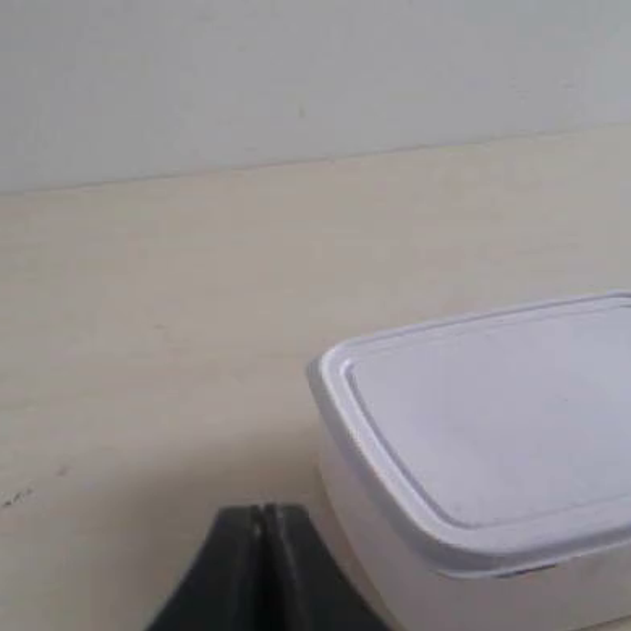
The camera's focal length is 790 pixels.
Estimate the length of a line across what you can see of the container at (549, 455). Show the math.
Real size: about 14.3 cm
Edges: (528, 307), (583, 626)
Size in the image = sqrt((583 - 528)^2 + (626 - 307)^2) = 324 px
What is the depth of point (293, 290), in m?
0.519
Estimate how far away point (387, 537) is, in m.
0.289
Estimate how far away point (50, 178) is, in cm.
65.5
